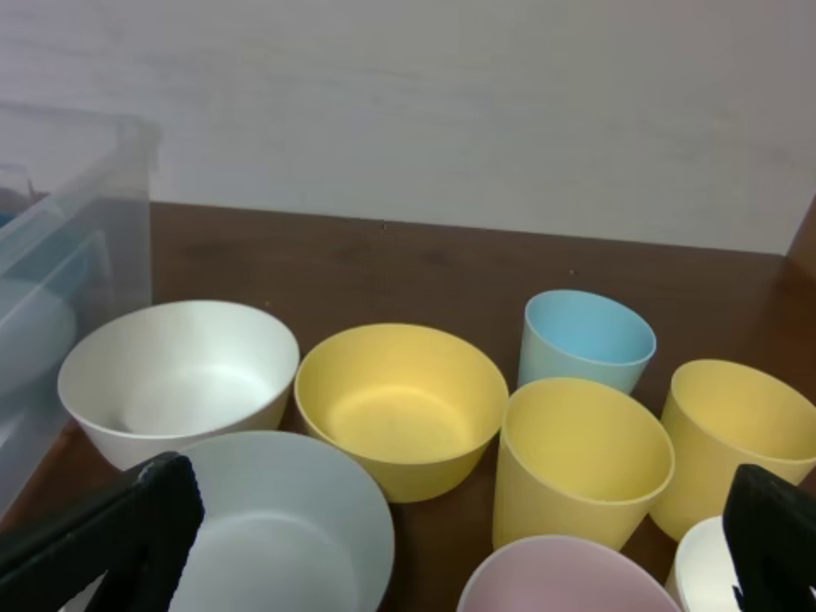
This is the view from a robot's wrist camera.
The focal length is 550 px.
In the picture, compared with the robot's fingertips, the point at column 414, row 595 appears lower.
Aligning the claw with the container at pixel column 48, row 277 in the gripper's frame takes 194 mm left and 26 mm down.
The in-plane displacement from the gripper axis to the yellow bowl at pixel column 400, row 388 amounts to 37 mm left and 132 mm down.
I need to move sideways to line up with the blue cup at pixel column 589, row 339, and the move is 85 mm right.
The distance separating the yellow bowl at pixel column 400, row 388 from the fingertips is 275 mm.
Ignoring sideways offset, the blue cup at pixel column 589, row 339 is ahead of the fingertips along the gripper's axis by 240 mm.
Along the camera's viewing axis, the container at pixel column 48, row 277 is 260 mm out.
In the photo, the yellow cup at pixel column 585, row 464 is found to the right of the gripper.
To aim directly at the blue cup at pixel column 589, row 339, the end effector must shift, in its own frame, down.
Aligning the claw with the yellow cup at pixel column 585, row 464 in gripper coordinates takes 67 mm right and 122 mm down.
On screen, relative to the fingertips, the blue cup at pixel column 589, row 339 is higher.
